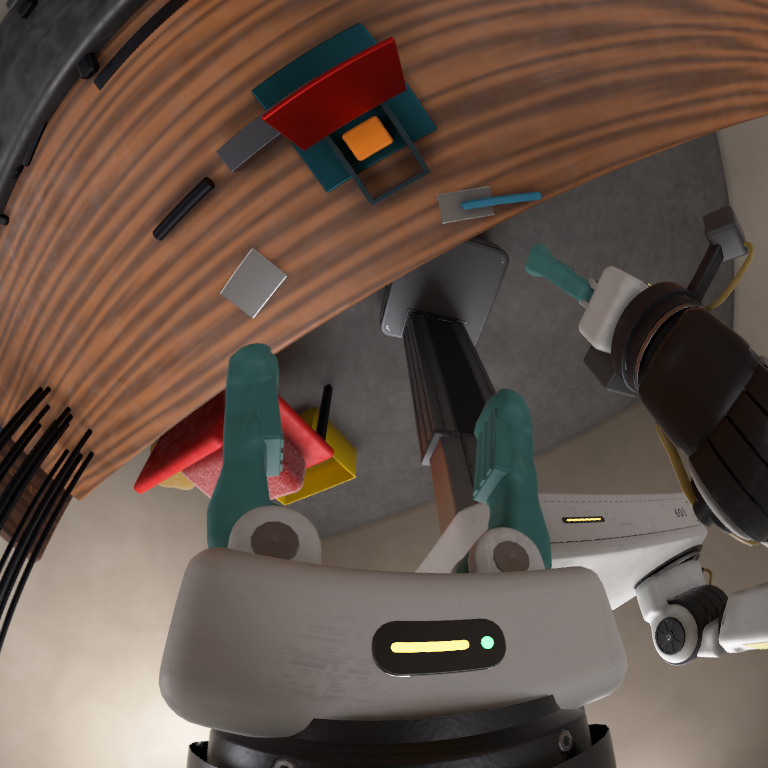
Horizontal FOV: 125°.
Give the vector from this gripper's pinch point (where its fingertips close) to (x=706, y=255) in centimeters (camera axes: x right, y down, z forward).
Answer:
(18.6, -7.6, 0.9)

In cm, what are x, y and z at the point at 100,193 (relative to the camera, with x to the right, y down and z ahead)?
(-53.1, -35.7, 43.6)

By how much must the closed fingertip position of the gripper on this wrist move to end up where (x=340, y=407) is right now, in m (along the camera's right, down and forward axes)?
(-0.234, 0.124, 1.752)

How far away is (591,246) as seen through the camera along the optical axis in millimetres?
1364

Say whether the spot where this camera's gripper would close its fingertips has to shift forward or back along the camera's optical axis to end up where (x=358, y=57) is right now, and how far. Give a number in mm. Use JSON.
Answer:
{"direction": "forward", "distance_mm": 130}

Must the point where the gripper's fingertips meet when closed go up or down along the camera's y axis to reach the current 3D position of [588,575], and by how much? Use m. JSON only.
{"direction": "down", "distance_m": 0.032}

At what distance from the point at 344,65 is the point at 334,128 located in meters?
0.13

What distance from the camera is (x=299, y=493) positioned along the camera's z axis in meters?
2.04

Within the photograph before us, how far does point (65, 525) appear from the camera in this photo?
46.69 inches

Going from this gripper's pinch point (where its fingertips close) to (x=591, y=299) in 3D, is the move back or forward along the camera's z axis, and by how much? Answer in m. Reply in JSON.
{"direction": "forward", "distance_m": 0.060}

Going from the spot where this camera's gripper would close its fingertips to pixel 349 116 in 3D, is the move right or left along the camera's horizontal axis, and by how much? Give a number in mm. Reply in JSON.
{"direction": "left", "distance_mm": 46}

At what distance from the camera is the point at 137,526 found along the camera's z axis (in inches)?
63.17

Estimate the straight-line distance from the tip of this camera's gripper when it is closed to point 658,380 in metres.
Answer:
0.13

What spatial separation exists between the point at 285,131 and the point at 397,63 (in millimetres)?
158

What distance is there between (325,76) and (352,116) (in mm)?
116

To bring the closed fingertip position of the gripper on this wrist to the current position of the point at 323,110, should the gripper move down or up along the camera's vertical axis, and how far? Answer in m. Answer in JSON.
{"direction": "up", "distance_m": 0.331}

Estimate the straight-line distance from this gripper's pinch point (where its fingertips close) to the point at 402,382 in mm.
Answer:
1670

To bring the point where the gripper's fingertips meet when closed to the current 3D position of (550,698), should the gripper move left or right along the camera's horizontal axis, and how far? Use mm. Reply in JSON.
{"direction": "right", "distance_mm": 23}

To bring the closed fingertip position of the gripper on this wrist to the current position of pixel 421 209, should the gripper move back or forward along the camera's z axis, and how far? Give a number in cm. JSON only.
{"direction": "forward", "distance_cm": 38.9}

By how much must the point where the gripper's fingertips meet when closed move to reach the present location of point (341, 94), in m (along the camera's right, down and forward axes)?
(-0.050, -0.341, 0.188)
